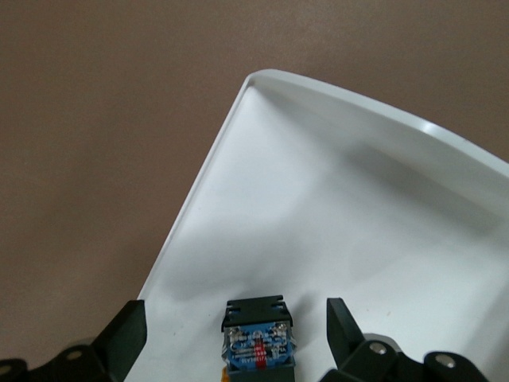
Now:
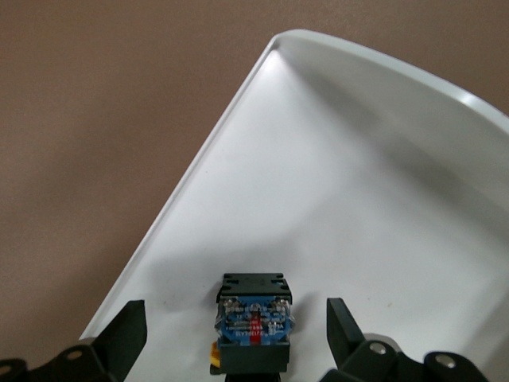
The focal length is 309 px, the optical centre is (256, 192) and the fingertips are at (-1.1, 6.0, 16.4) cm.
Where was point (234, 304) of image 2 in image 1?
[238, 334]
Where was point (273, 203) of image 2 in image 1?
[265, 229]
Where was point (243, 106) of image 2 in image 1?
[228, 141]
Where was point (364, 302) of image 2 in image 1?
[364, 313]
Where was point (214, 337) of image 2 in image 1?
[222, 365]
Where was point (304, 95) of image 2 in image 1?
[281, 123]
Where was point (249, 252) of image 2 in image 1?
[248, 278]
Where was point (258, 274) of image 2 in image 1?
[259, 298]
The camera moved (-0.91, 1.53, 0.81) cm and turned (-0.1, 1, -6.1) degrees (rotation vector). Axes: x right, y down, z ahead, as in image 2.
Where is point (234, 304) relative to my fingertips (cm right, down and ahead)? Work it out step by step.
Match in image 1: (238, 334)
Lens distortion: small
Corrected for the turn = (238, 334) rotated by (0.1, -1, 6.1) degrees = (218, 331)
Disparity in y = 331 - 304 = 27 px
Pixels from centre = 331 - 192 = 139 px
Depth = (focal length · move down - pixels from centre · move ahead) / disparity = (309 · 1.53 - 139 · 0.81) / 27 = (472.77 - 112.59) / 27 = 360.18 / 27 = 13.3 cm
Right of the camera = (x - centre x) · depth / focal length = (234 - 256) · 13.3 / 309 = -0.9 cm
Down from the camera = (y - centre y) · depth / focal length = (304 - 192) · 13.3 / 309 = 4.8 cm
From the fingertips = (right, down, depth) - fingertips = (-0.9, 4.8, 13.3) - (-1.1, 6.0, 16.4) = (0.2, -1.2, -3.1) cm
Between the fingers? maybe
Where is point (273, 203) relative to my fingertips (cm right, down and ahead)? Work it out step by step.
Match in image 1: (265, 229)
Lens distortion: small
Corrected for the turn = (265, 229) rotated by (0.1, -1, 6.1) degrees = (256, 229)
Disparity in y = 229 - 203 = 26 px
Pixels from centre = 229 - 192 = 37 px
Depth = (focal length · move down - pixels from centre · move ahead) / disparity = (309 · 1.53 - 37 · 0.81) / 26 = (472.77 - 29.97) / 26 = 442.8 / 26 = 17.0 cm
Right of the camera = (x - centre x) · depth / focal length = (273 - 256) · 17.0 / 309 = 0.9 cm
Down from the camera = (y - centre y) · depth / focal length = (203 - 192) · 17.0 / 309 = 0.6 cm
From the fingertips = (right, down, depth) - fingertips = (0.9, 0.6, 17.0) - (-1.1, 6.0, 16.4) = (2.0, -5.4, 0.6) cm
Between the fingers? no
